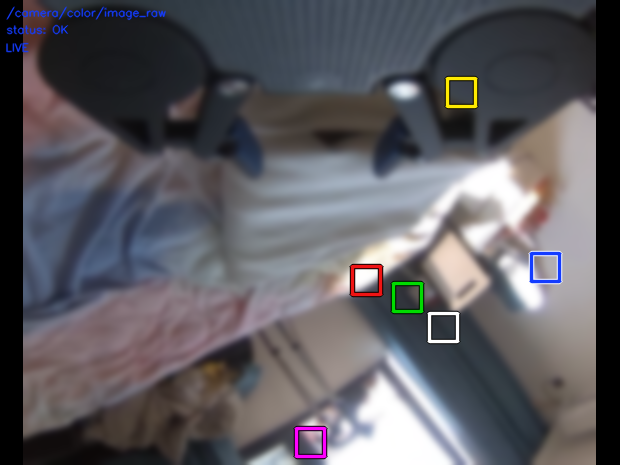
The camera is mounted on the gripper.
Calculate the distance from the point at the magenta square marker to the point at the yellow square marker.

1.90 m or so.

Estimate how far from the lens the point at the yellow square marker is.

It's about 0.05 m away.

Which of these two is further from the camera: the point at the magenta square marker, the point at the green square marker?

The point at the green square marker, I'd say.

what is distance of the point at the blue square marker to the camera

I'd estimate 1.28 m.

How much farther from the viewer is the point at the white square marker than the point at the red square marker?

I'd say 1.20 m.

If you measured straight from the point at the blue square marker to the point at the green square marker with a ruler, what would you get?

approx 0.98 m

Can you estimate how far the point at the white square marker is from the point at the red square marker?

Straight line: 1.56 m.

